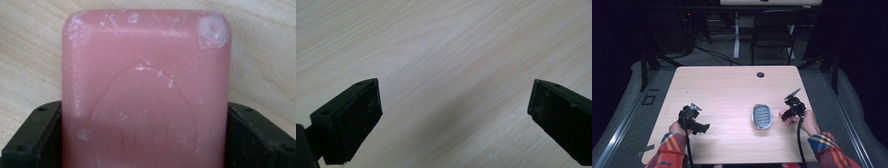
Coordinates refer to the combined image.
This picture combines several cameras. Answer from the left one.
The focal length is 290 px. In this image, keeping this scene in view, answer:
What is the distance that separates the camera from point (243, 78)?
115 millimetres

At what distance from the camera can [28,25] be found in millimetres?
112

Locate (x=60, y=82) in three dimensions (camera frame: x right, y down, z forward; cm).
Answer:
(-3.5, -0.1, 11.3)

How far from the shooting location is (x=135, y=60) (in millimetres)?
73

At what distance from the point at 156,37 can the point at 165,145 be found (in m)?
0.027

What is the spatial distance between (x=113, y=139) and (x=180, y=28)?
3.3 centimetres

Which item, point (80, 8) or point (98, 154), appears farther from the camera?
point (80, 8)

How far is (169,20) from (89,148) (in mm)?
39

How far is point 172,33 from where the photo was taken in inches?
2.88

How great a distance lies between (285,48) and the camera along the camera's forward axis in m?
0.115

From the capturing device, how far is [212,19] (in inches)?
2.96

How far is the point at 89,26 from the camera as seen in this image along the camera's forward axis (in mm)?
74

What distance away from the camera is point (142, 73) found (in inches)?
2.84

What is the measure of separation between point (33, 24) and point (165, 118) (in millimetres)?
72

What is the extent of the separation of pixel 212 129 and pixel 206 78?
0.042 feet

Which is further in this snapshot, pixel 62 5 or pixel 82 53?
pixel 62 5

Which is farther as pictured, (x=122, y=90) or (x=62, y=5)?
(x=62, y=5)

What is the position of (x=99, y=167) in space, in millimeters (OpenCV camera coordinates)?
(-13, 22, 73)

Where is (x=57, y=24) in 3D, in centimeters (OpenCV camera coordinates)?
(-3.6, -2.4, 11.3)

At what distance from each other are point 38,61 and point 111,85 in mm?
54

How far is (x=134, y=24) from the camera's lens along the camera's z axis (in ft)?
0.242
